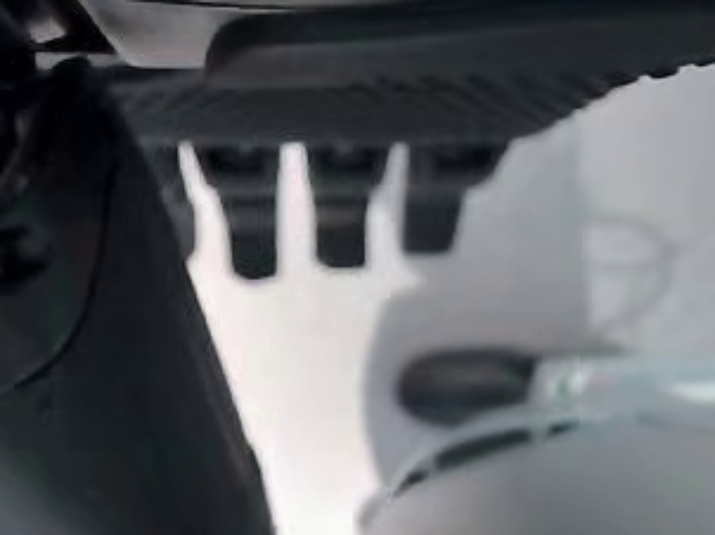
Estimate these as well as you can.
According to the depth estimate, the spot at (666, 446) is 4.5 inches from the camera.
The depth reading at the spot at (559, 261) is 23.8 inches.
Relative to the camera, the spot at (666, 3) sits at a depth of 2.7 inches.
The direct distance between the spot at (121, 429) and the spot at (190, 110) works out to 1.6 inches.
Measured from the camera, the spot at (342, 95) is 3.4 inches away.
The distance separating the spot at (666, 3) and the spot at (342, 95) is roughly 1.3 inches.
